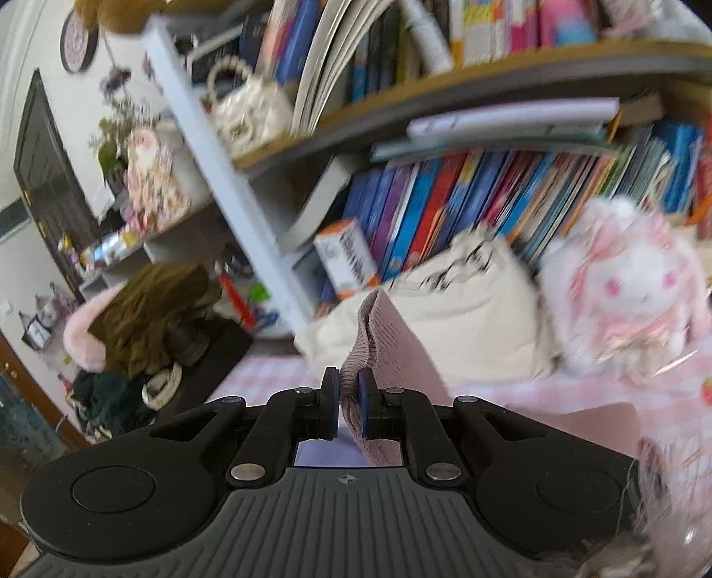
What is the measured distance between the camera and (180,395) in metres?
0.528

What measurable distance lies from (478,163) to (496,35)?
0.163 metres

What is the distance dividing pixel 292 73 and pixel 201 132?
5.66 inches

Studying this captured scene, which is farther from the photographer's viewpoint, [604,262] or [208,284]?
[208,284]

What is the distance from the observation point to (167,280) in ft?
1.903

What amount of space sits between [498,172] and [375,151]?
0.152 metres

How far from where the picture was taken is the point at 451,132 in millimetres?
263

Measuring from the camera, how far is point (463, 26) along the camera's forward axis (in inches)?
10.17

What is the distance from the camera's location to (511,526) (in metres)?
0.038

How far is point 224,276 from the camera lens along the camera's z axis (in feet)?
1.881

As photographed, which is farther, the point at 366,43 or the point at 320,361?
the point at 320,361

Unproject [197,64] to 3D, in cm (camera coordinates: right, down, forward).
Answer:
(-19.7, -31.3, 33.6)

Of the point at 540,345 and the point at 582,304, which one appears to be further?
the point at 540,345

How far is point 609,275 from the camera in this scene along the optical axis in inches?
8.64

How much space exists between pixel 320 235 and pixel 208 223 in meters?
0.561

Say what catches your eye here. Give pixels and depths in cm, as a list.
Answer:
- ribbed mauve sleeve cuff [369, 337]: 14.8 cm

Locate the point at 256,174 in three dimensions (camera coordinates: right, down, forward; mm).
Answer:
(-132, -186, 469)

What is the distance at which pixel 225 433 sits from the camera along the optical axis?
0.236ft
